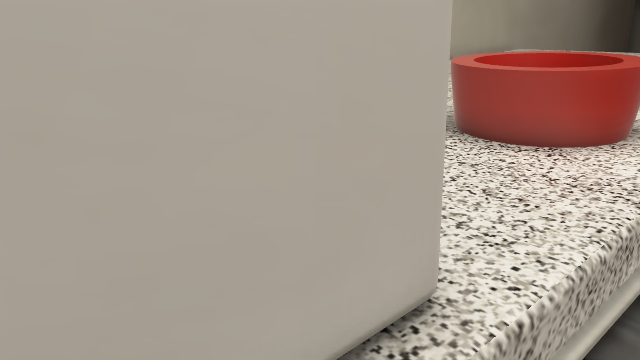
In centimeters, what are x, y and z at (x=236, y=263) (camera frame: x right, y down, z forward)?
(-3.0, 3.0, 17.1)

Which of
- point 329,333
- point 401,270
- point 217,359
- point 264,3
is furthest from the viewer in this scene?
point 401,270

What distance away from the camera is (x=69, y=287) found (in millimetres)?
134

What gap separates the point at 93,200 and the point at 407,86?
136 mm

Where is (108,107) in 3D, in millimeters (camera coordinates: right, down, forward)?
(-57, -20, 129)

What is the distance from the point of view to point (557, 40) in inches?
80.23

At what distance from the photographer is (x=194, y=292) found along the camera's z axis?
162 mm

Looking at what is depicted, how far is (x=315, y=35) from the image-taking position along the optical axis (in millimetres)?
170

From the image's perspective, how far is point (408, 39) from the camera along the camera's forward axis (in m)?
0.204

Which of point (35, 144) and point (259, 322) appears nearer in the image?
point (35, 144)

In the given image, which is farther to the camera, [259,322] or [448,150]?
[448,150]

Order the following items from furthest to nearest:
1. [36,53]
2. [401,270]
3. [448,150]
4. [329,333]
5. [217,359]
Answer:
1. [448,150]
2. [401,270]
3. [329,333]
4. [217,359]
5. [36,53]

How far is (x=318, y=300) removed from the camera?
20.4cm

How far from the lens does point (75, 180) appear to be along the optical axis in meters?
0.128

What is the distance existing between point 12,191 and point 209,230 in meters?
0.059

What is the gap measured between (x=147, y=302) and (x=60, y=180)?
4.8 centimetres

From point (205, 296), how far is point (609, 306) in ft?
1.054

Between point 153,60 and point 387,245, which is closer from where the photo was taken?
point 153,60

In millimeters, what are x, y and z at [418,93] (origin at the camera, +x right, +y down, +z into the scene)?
(45, -39, 216)

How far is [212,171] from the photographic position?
15.5 centimetres

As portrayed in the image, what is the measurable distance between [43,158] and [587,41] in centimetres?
258.3

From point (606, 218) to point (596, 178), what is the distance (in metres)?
0.099

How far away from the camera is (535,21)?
1.877 meters
